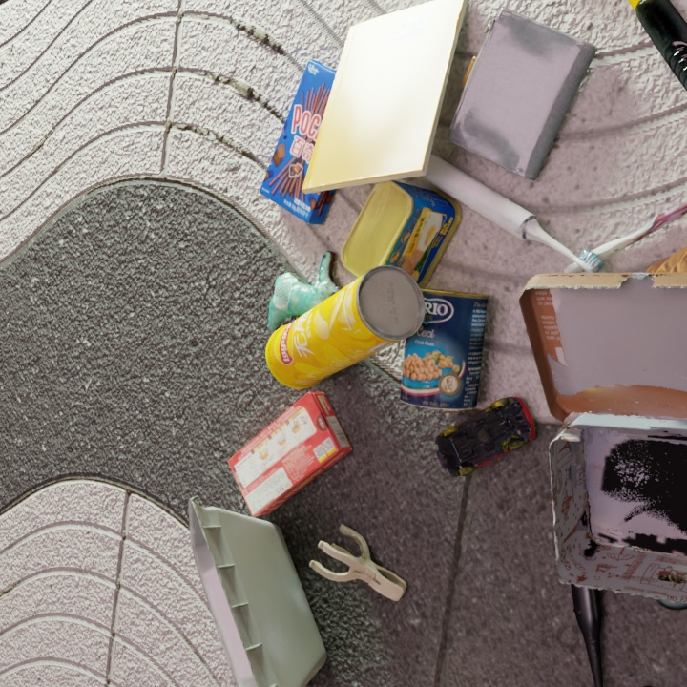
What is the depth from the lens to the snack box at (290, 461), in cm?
97.1
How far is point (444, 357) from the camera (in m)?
0.79
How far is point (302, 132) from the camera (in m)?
0.93
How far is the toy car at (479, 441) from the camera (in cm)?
83.1
